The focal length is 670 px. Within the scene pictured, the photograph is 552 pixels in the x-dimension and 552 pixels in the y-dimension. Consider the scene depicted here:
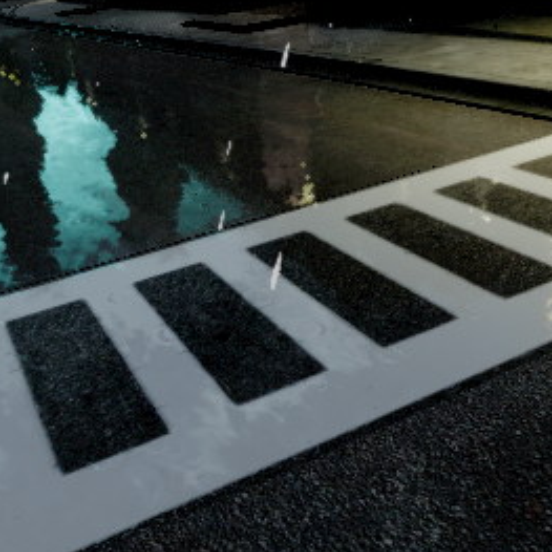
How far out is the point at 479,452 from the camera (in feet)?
12.0

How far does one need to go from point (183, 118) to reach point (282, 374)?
22.9 feet

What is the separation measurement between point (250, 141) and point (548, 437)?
604cm

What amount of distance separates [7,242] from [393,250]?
3699mm

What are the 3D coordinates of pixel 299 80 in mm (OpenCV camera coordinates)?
(381, -3632, 12158)

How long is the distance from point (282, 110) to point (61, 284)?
5.74 meters

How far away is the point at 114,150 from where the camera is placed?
9070 mm

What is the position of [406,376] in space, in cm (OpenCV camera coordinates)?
(75, 57, 422)

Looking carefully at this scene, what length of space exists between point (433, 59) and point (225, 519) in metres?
9.86

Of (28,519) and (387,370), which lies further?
(387,370)

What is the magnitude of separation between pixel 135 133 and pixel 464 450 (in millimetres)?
7499

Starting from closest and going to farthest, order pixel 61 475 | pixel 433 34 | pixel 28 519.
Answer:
pixel 28 519
pixel 61 475
pixel 433 34

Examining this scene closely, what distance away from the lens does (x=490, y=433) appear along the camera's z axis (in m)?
3.77

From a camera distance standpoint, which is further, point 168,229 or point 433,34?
point 433,34

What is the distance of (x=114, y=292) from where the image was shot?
17.6ft

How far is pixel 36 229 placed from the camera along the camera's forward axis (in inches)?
262

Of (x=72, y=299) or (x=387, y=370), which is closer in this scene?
(x=387, y=370)

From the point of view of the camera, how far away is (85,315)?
5078 millimetres

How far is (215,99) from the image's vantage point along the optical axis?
1137cm

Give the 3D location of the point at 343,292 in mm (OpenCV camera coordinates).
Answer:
(472, 96, 5161)

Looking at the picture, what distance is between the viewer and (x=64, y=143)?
9600mm

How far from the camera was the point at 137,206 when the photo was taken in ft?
23.1

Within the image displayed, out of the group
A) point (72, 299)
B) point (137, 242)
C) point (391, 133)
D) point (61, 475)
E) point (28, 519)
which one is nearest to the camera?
point (28, 519)
